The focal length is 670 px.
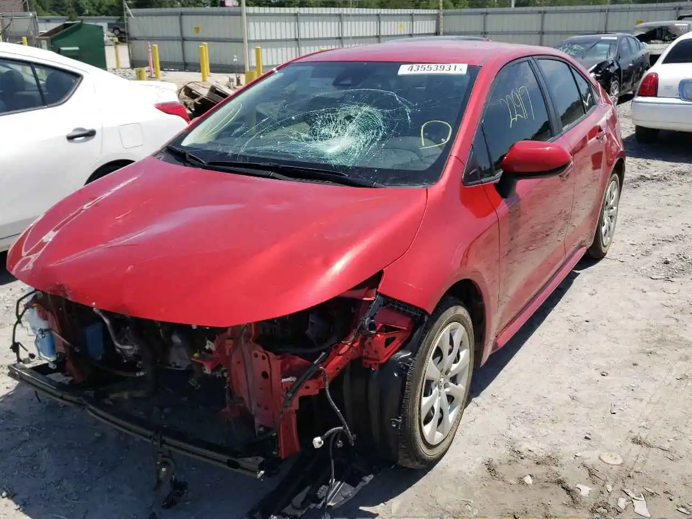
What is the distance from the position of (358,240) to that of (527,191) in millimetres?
1326

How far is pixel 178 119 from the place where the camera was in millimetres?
5675

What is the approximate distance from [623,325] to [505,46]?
1950 mm

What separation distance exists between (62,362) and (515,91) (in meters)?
2.68

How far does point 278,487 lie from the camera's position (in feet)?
8.78

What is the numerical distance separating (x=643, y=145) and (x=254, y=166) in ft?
27.3

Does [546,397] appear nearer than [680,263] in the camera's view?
Yes

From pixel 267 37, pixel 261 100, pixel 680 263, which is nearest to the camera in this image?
pixel 261 100

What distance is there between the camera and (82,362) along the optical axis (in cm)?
292

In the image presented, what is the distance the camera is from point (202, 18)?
90.0 feet

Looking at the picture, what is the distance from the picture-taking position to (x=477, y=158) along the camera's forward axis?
3.14 metres

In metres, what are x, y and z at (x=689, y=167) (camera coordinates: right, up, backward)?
(4.39, 1.17, -8.58)

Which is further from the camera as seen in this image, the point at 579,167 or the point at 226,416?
the point at 579,167

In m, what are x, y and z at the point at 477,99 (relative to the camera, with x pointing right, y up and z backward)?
(0.65, 0.79, -3.30)

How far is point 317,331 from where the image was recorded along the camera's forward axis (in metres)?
2.57

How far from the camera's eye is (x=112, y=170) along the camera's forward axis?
17.9ft

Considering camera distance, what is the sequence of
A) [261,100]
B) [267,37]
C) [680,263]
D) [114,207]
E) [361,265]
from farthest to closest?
[267,37] → [680,263] → [261,100] → [114,207] → [361,265]

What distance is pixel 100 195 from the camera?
3265mm

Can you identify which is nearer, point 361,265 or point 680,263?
point 361,265

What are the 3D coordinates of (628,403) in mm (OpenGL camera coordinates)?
(1477, -751, -3543)

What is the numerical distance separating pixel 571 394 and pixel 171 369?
6.94 ft

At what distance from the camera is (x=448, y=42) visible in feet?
13.4

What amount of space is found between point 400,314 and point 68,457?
1693 mm
